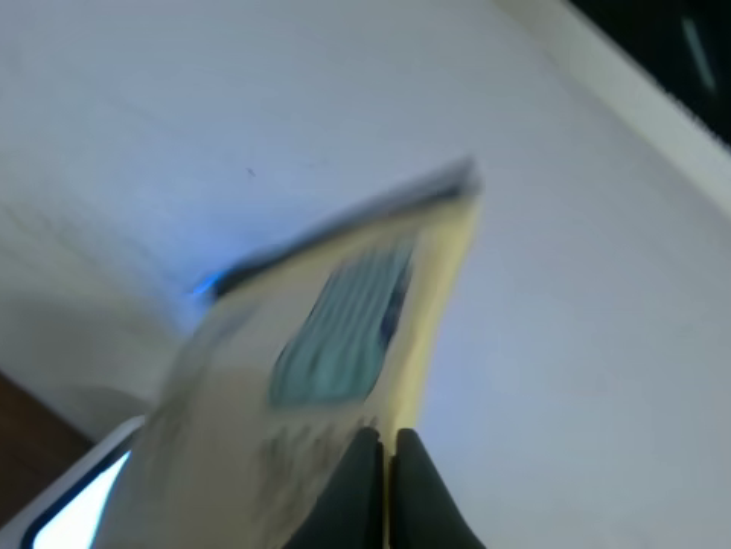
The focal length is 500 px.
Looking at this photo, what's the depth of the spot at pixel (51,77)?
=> 274 millimeters
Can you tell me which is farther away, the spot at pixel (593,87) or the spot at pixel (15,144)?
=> the spot at pixel (15,144)
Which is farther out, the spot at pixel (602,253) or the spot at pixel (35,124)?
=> the spot at pixel (35,124)
